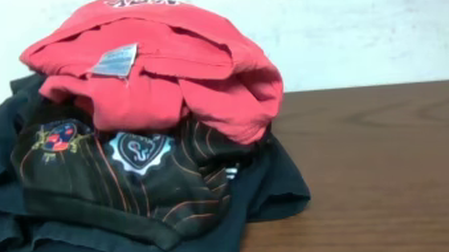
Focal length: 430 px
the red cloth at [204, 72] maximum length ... 23.2 centimetres
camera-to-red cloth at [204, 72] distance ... 33.7 centimetres
